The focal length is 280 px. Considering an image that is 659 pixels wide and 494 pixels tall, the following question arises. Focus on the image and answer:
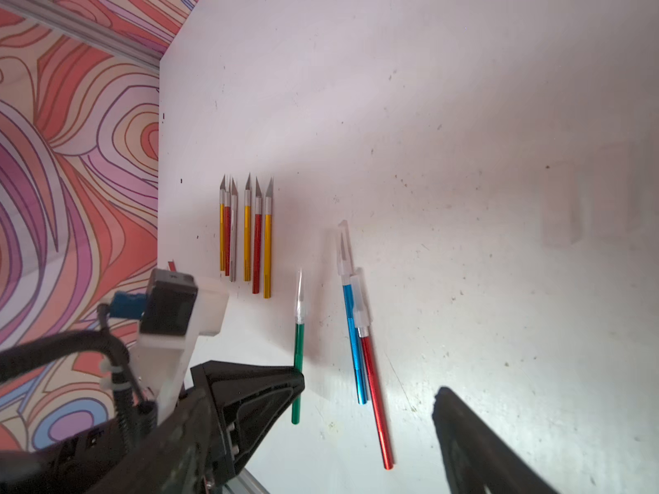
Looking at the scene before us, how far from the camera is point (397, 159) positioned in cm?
22.3

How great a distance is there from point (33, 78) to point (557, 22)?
862mm

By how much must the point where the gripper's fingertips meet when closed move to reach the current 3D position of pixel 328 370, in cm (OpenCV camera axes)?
(0.0, 6.2, 17.5)

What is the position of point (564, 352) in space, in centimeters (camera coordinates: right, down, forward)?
(12.7, 5.4, 15.3)

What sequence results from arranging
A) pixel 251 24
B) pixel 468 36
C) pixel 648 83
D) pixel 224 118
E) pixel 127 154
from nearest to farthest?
pixel 648 83 < pixel 468 36 < pixel 251 24 < pixel 224 118 < pixel 127 154

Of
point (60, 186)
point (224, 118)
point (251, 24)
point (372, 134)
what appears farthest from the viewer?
point (60, 186)

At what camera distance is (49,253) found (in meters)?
0.56

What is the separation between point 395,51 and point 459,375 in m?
0.23

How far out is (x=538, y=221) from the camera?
0.529 feet

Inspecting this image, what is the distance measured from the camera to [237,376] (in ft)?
0.73

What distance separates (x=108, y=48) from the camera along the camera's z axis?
63.7 cm

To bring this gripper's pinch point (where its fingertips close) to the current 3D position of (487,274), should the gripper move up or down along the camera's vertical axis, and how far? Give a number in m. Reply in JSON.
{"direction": "up", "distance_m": 0.034}

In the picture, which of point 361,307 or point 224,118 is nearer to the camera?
point 361,307

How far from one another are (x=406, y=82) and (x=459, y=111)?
5.2cm

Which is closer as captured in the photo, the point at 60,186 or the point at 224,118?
the point at 224,118

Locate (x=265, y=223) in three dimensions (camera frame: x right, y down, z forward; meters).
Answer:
(-0.082, -0.027, 0.348)

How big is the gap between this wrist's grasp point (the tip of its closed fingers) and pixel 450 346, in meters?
0.13

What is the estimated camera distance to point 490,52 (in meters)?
0.18

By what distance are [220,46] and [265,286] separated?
0.38 meters

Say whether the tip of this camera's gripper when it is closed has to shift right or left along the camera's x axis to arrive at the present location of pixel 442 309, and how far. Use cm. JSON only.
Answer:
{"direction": "right", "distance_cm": 8.1}

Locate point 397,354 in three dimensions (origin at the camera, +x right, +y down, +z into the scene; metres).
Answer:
(0.053, 0.080, 0.220)

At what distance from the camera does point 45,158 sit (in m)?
0.56

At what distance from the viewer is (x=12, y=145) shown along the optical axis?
20.93 inches

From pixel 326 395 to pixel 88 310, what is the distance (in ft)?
2.08

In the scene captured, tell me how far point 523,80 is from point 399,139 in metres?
0.08

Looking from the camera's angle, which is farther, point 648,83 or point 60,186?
point 60,186

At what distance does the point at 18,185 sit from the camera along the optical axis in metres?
0.54
